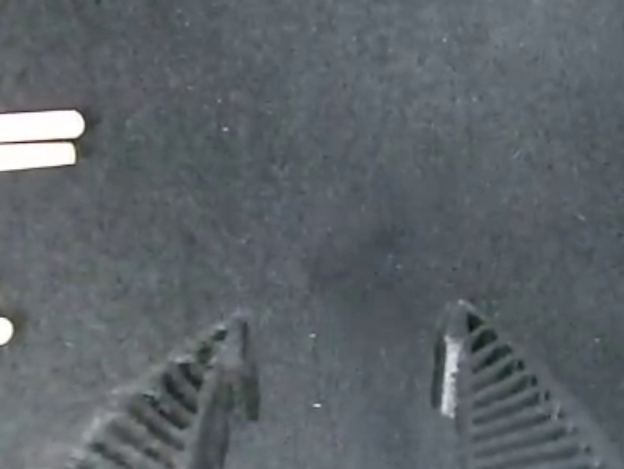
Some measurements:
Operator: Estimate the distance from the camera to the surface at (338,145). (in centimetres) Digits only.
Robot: 16.4
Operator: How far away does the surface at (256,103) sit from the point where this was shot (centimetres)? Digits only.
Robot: 16.3
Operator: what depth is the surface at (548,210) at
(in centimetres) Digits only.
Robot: 16.5
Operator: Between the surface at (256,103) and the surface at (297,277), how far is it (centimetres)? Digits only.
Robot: 4.0
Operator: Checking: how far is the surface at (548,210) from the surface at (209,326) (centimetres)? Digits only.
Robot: 8.0
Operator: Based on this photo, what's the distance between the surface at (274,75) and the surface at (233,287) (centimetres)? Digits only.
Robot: 4.8
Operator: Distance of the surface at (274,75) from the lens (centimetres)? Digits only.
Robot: 16.3
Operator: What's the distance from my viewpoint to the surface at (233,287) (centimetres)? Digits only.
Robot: 16.3
